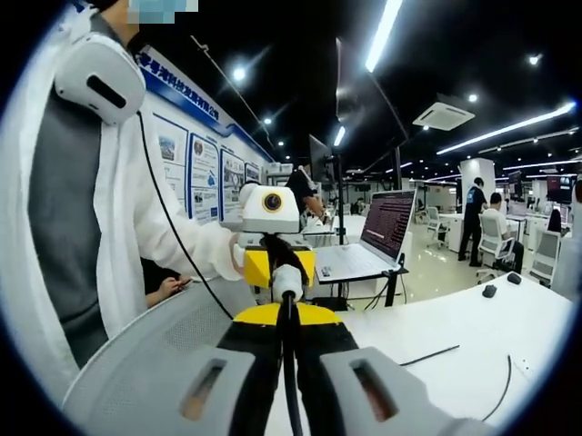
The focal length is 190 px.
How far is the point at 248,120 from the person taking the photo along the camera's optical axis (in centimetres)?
345.0

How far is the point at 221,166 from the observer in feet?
8.762

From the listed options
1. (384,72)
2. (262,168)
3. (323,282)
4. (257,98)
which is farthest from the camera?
(262,168)

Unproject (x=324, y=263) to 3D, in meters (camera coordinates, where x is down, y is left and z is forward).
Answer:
(0.153, -0.115, 0.638)

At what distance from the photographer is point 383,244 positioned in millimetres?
626

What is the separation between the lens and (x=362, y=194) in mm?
4753

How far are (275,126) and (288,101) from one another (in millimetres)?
1040

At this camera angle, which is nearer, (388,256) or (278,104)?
(388,256)

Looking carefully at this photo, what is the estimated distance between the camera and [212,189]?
95.36 inches

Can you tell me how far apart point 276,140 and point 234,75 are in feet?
8.542

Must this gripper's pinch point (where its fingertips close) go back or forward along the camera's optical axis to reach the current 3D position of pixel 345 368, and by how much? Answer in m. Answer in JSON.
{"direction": "back", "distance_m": 0.077}

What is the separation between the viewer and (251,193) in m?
0.255

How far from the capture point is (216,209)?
99.90 inches

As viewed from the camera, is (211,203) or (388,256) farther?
(211,203)

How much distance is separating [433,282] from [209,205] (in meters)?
3.259

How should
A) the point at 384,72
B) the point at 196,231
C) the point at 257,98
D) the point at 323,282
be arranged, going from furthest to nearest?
the point at 257,98 > the point at 384,72 > the point at 323,282 > the point at 196,231

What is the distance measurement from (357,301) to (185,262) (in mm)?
2008

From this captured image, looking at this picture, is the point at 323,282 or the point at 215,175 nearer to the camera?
the point at 323,282

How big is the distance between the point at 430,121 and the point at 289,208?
367.5 centimetres

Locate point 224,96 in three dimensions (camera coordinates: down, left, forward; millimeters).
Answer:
(-1998, 1080, 2537)

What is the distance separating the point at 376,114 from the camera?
1.499ft

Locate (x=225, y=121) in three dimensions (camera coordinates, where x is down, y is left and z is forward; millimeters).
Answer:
(-1646, 1098, 2797)

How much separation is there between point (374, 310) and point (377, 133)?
57.0 centimetres

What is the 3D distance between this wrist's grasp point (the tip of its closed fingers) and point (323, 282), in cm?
40.9

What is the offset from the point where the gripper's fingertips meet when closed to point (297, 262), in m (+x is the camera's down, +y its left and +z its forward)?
(-0.023, -0.003, 0.044)

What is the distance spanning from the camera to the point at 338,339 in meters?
0.071

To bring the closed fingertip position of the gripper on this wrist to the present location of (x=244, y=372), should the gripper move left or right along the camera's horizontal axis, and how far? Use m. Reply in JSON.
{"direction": "left", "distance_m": 0.019}
